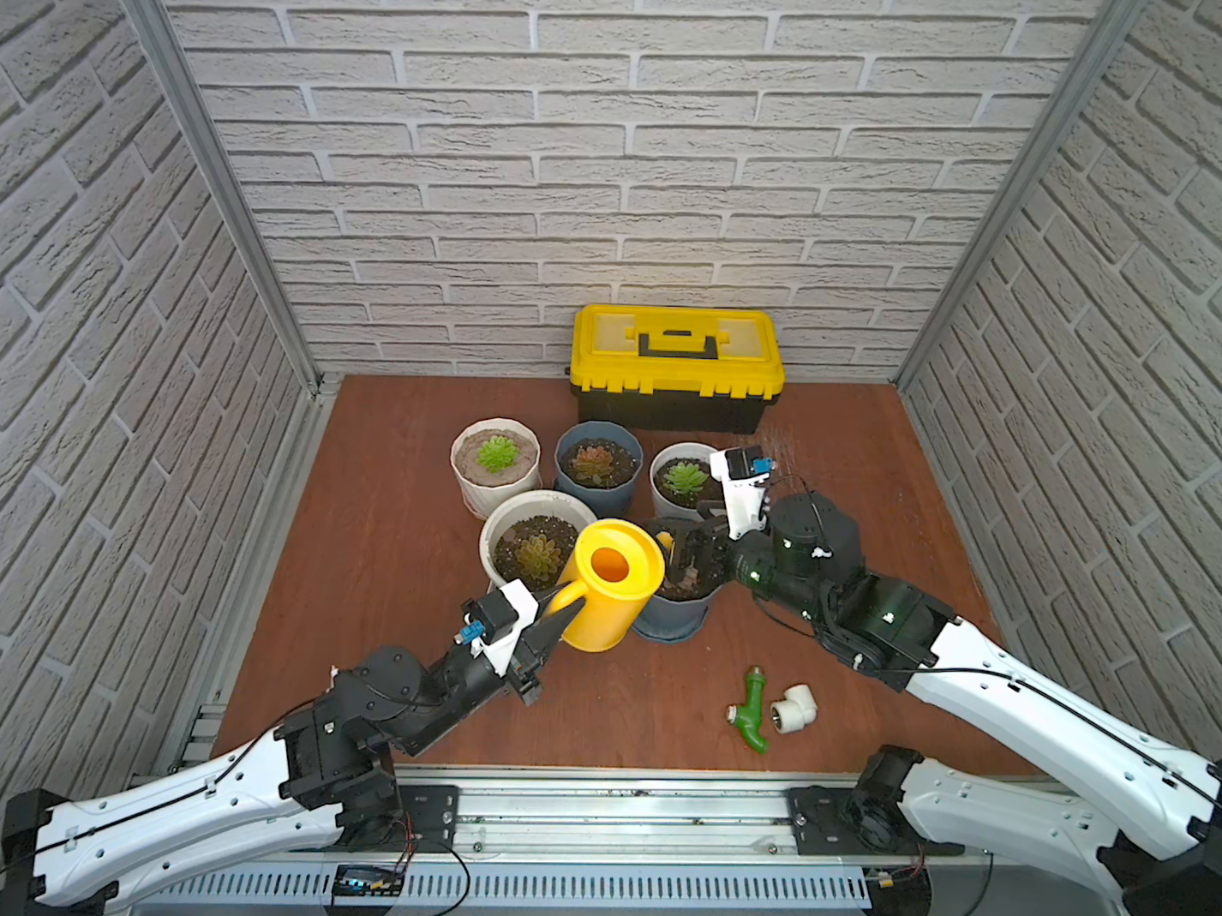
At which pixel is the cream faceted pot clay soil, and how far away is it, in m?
(494, 459), 0.952 m
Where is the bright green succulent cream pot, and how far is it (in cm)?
(498, 453), 95.6 cm
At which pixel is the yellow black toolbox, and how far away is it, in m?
(667, 368), 1.019 m
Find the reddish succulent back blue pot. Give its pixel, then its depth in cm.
(592, 463), 96.6 cm
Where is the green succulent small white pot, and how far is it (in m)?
(684, 478), 0.951 m
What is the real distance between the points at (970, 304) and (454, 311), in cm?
90.8
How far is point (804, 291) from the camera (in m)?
1.111
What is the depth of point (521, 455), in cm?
97.9
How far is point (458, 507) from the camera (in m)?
1.024
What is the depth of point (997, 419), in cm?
99.4
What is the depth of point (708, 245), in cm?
104.0
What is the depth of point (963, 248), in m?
1.037
